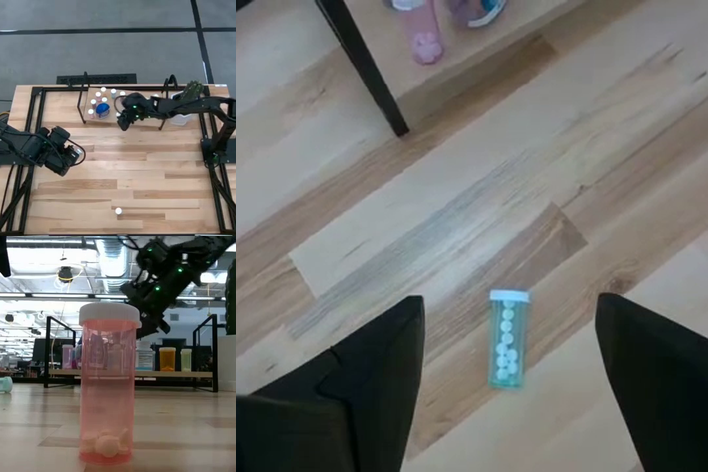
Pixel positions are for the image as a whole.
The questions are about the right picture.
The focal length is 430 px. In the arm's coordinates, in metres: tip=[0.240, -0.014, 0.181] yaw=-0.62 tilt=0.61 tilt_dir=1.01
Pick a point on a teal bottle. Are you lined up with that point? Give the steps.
Teal bottle: at (505, 337)
Spot straight below the gripper: (498, 337)
Gap right in the picture ≈ 0.005 m
Gap up in the picture ≈ 0.000 m
Picture right, in the arm's axes = (cos(yaw), sin(yaw)) = (cos(-0.62), sin(-0.62)) = (0.814, -0.581)
Picture up, in the arm's axes = (-sin(yaw), cos(yaw)) = (0.581, 0.814)
Move = gap right * picture right + gap up * picture up = 0.005 * (0.814, -0.581) + 0.000 * (0.581, 0.814) = (0.004, -0.003) m
Goal = tip + move = (0.240, -0.014) + (0.004, -0.003) = (0.244, -0.017) m
Distance to move = sqrt(0.004^2 + (-0.003)^2) = 0.005 m
Lined up (within 0.02 m)? 0.005 < 0.02, so yes
